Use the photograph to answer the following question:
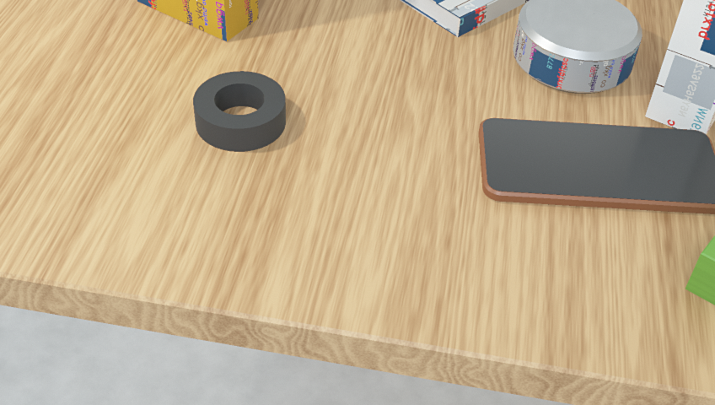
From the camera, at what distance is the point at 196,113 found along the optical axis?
1.921 ft

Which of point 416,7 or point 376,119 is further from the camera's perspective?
point 416,7

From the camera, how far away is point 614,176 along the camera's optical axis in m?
0.575

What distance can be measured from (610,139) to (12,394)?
1163 mm

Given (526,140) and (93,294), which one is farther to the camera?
(526,140)

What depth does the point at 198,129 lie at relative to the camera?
1.951ft

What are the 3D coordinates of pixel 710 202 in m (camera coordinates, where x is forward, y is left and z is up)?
(0.562, -0.212, 0.000)

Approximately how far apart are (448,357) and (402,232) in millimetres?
87

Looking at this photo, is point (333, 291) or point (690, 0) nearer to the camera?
point (333, 291)

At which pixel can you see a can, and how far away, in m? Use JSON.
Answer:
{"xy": [577, 44], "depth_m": 0.626}

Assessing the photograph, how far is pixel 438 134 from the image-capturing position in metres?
0.609

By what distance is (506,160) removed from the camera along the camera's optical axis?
0.581 metres

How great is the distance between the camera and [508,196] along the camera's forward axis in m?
0.561

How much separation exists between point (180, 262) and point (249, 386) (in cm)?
100.6

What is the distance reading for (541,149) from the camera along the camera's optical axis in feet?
1.934

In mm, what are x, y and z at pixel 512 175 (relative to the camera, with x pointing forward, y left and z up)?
(571, -94, 16)

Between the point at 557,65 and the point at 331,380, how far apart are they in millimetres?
970

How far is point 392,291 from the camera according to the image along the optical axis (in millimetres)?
513
